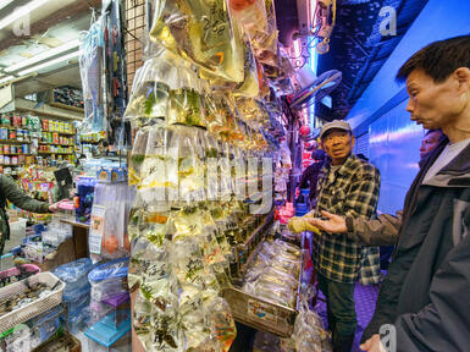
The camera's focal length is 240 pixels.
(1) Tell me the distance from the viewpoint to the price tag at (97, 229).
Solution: Depth: 102.1 cm.
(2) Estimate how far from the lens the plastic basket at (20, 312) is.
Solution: That's 98.2 cm.
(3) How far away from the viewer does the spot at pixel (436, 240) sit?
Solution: It's roughly 69.7 cm from the lens.
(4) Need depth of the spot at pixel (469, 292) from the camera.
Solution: Somewhere near 58.1 cm.
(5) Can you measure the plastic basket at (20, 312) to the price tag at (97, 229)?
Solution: Estimated: 44.3 cm.
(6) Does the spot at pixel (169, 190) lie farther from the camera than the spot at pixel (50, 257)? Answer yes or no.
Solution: no
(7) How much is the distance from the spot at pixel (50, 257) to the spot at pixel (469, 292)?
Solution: About 181.7 cm apart.
